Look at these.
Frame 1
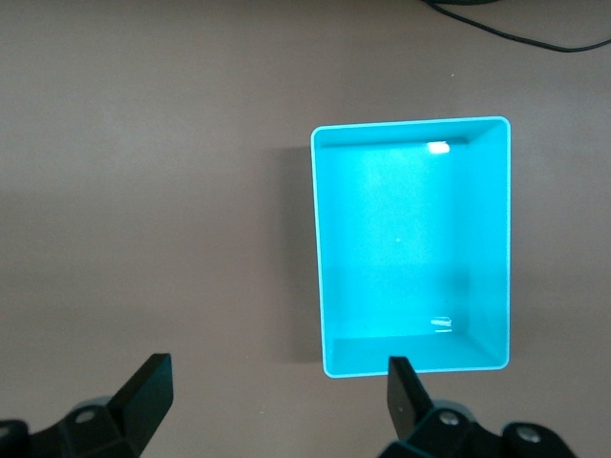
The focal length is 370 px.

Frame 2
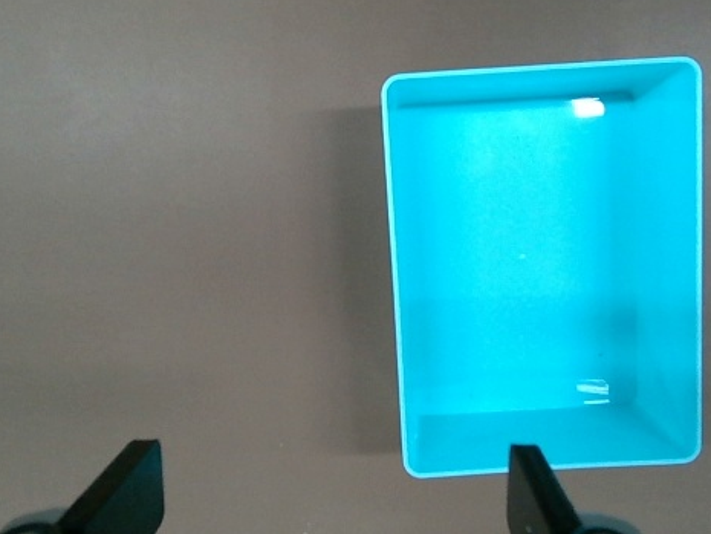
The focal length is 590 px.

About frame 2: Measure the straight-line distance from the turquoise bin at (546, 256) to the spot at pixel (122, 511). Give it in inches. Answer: Close to 18.7 inches.
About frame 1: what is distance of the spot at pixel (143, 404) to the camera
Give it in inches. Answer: Maybe 4.8 inches.
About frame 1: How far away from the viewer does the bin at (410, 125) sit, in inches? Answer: 16.8 inches from the camera.
